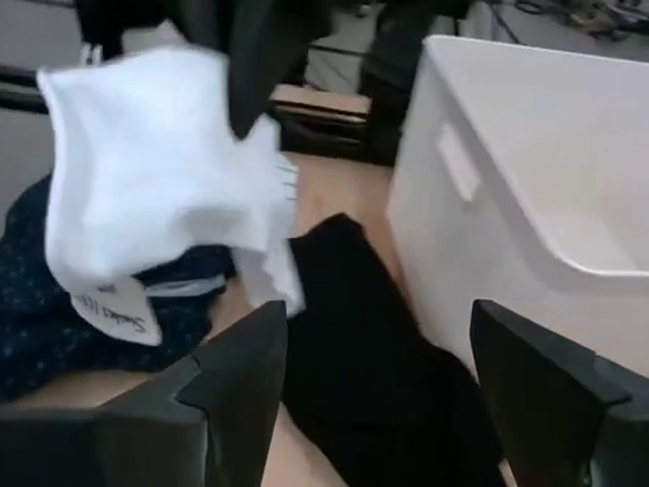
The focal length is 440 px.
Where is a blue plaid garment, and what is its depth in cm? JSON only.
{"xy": [25, 340], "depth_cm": 32.2}
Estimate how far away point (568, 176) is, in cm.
57.6
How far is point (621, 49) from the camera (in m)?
3.565
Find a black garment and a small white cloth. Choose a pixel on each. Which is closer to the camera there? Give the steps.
Black garment: pixel (381, 398), depth ≈ 34.5 cm
Small white cloth: pixel (165, 188), depth ≈ 13.9 cm
Compare the depths: 13.9 < 34.5
Answer: small white cloth
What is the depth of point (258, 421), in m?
0.082
